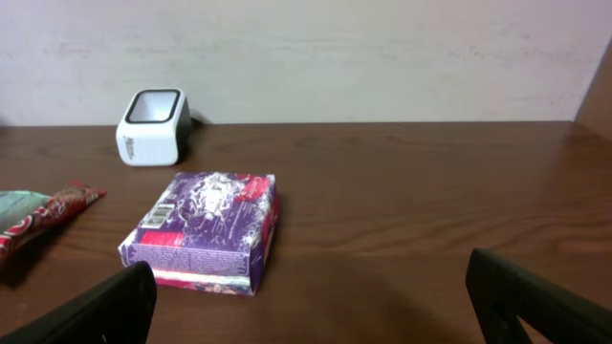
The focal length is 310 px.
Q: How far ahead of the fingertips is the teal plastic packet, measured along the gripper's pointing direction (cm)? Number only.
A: 22.6
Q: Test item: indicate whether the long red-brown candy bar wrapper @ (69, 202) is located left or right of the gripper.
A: left
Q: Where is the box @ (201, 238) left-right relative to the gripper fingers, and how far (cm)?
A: left by 8.7
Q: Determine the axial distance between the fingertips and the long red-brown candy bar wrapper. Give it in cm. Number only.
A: 23.7
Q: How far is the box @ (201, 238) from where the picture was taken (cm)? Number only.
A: 26.0
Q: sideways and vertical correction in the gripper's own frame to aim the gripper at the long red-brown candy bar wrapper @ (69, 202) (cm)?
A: left by 27.5, down by 11.1
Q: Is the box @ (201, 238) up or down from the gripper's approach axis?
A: down
